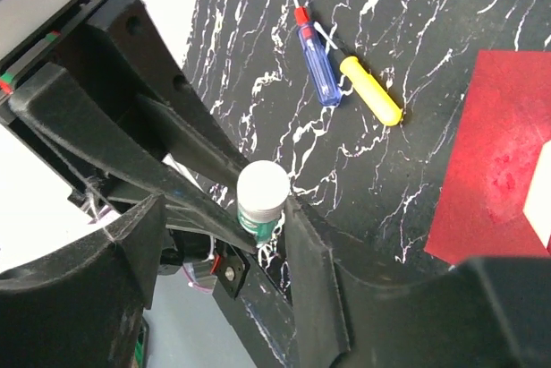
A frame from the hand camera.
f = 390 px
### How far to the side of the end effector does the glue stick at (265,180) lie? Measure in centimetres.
Maybe 1.6 centimetres to the right.

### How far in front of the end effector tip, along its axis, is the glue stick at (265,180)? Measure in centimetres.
The glue stick at (265,180) is 0.7 centimetres ahead.

